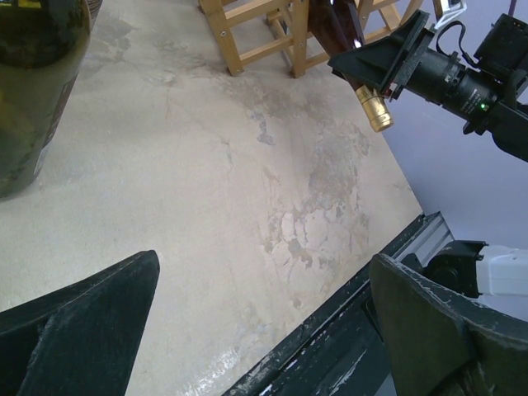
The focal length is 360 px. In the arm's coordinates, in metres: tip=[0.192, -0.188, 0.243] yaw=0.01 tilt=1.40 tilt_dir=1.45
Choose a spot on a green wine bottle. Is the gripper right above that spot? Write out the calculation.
Green wine bottle: at (5, 44)
Going straight down, the gripper lands at: (105, 331)
Error right in the image ~ -0.116 m
Error up in the image ~ 0.090 m
Image right, in the arm's axes = (cos(yaw), sin(yaw)) = (cos(0.01), sin(0.01)) = (1.000, 0.010)
Image up, in the arm's axes = (-sin(yaw), cos(yaw)) = (-0.010, 1.000)
Move = error right * image right + error up * image up = -0.116 * (1.000, 0.010) + 0.090 * (-0.010, 1.000) = (-0.117, 0.089) m
Goal = tip + move = (0.192, -0.188) + (-0.117, 0.089) = (0.075, -0.099) m
Length of the move = sqrt((-0.117)**2 + 0.089**2) = 0.147 m
Lined up (within 0.02 m)? 0.147 >= 0.02, so no
